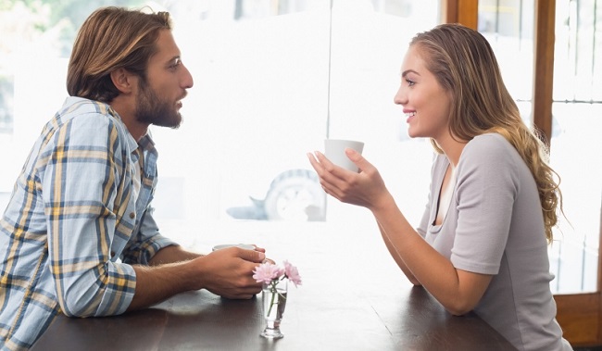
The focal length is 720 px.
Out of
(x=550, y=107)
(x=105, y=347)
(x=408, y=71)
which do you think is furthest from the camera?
(x=550, y=107)

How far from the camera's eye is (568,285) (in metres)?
3.54

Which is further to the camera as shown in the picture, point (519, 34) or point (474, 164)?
point (519, 34)

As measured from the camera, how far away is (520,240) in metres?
1.55

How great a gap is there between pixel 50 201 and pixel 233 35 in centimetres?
405

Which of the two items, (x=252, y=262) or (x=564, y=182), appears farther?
(x=564, y=182)

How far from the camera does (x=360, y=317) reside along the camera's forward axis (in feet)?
4.50

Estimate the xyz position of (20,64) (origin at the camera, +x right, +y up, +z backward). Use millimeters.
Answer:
(-1952, 774, -5004)

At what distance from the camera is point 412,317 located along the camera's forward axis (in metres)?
1.40

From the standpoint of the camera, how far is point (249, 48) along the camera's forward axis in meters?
5.25

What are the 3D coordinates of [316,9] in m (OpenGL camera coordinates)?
(0.11, 1.24, -5.36)

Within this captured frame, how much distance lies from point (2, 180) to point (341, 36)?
2610mm

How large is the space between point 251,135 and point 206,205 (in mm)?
610

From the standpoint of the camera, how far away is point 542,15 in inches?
133

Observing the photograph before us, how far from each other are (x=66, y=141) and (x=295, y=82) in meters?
3.99

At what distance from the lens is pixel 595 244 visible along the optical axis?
3.52 metres

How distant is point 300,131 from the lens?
17.5 feet

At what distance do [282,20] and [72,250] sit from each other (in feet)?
13.9

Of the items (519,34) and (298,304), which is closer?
(298,304)

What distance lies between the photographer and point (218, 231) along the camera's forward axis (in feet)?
8.19

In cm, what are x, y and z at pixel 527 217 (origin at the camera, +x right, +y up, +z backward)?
(49, -9, -154)

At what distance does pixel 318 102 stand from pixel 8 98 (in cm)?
218

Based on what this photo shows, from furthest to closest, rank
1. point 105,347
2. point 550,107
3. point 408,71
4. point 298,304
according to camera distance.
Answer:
point 550,107 → point 408,71 → point 298,304 → point 105,347
